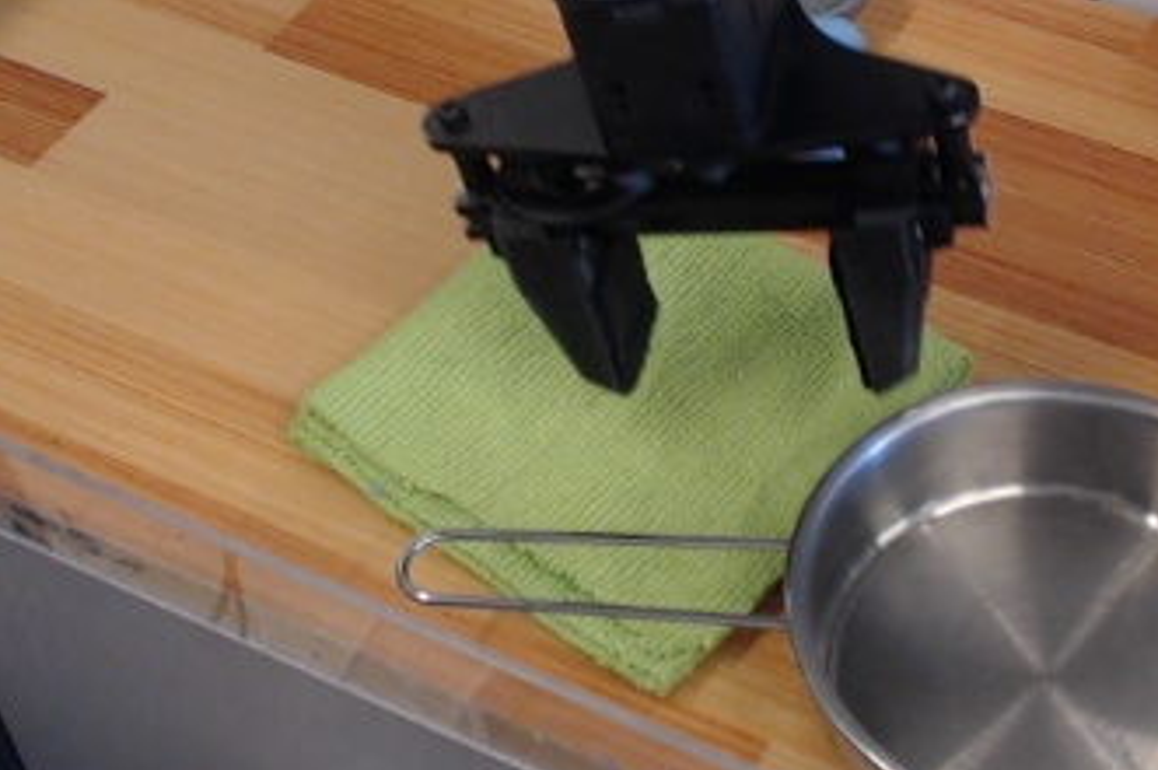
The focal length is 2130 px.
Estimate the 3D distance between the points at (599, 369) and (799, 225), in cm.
5.5
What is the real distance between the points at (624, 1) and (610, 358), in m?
0.099
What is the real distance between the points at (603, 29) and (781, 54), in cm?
4.3
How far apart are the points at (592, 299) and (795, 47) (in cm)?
6.3
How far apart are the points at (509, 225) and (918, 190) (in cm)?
7.6
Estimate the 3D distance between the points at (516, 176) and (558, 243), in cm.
1.5
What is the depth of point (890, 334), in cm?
39.8
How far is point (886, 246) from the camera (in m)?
0.380
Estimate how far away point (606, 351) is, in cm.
41.6
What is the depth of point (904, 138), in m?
0.381
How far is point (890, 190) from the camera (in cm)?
37.8
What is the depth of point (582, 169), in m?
0.403
